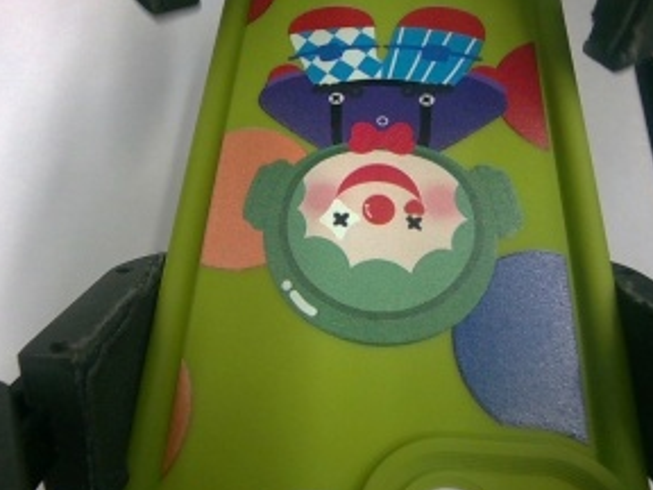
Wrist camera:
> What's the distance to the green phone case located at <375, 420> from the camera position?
2.8 inches
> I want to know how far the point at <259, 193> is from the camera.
3.4 inches
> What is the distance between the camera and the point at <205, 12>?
8.2 inches
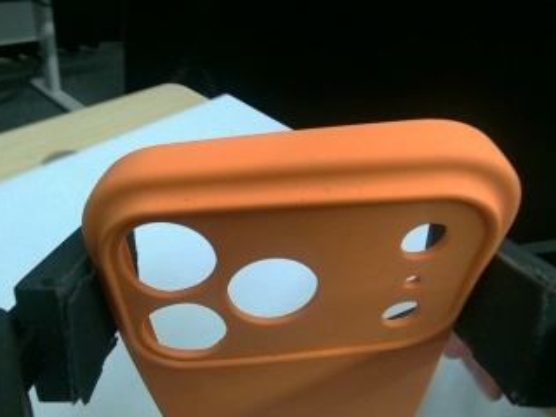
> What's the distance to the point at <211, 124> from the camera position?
18.0 inches
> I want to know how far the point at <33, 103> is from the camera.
59.7 inches
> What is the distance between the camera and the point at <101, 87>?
69.2 inches
